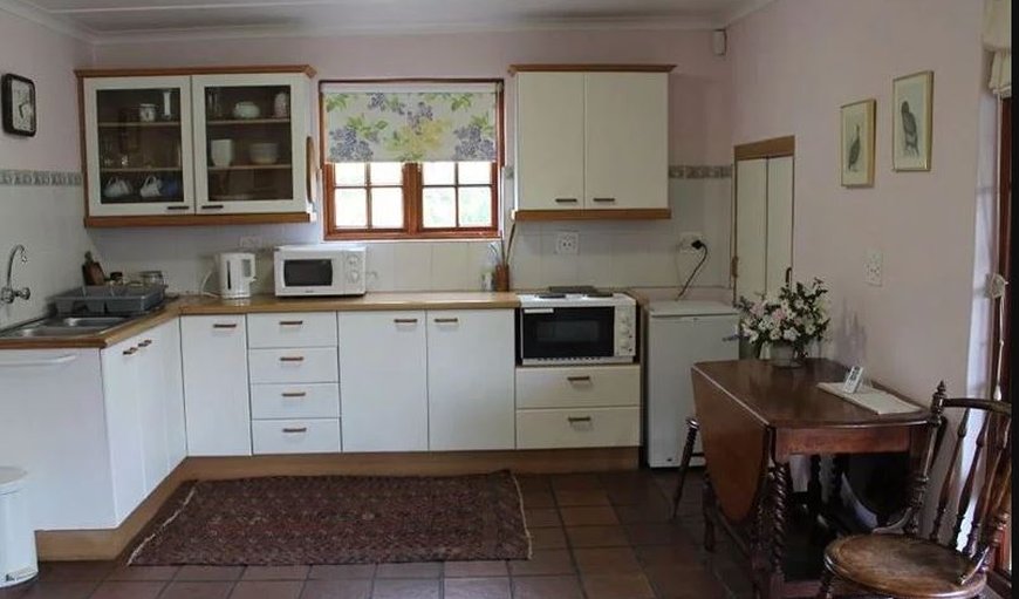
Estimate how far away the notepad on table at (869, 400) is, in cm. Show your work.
Edges: (817, 384), (920, 408)
Real span ~ 33.7 cm
Span in the image = sqrt((920 - 817)**2 + (408 - 384)**2) = 106 px
Focal length ~ 940 px
Depth = focal length * real span / span in the image = 940 * 33.7 / 106 = 298.8 cm
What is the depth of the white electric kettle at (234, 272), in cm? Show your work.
Edges: (236, 252), (236, 299)
Real span ~ 24.2 cm
Span in the image = 299 - 252 = 47 px
Depth = focal length * real span / span in the image = 940 * 24.2 / 47 = 484.0 cm
